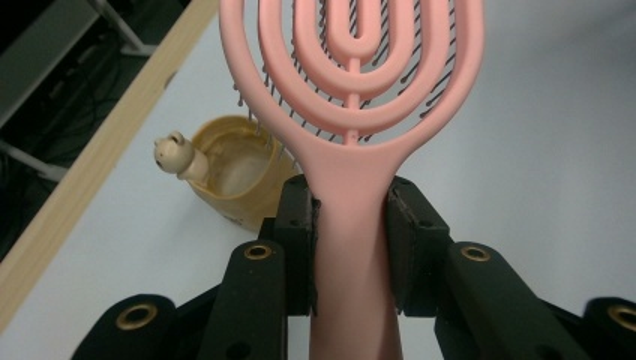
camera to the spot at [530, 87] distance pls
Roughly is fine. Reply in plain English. Relative to the camera, the spot at [530, 87] sits at a depth of 29 cm.
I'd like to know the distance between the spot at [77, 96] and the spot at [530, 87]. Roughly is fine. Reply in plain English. The real-world distance between the spot at [77, 96] and the spot at [530, 87] is approximately 203 cm.
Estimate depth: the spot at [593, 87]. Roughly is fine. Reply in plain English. The z-distance from the camera to the spot at [593, 87] is 27 cm.
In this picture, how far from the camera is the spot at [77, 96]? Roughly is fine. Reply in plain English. The depth at the spot at [77, 96] is 167 cm.
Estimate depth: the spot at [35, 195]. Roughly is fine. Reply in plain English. From the viewpoint of this photo, the spot at [35, 195] is 144 cm away.
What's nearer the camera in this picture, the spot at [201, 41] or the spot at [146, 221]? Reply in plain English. Of the spot at [201, 41] and the spot at [146, 221], the one in front from the camera's view is the spot at [146, 221].
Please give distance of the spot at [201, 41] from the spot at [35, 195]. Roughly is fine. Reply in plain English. The vector from the spot at [201, 41] to the spot at [35, 195] has a length of 150 cm.
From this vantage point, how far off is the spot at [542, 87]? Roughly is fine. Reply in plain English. From the viewpoint of this photo, the spot at [542, 87] is 29 cm away.
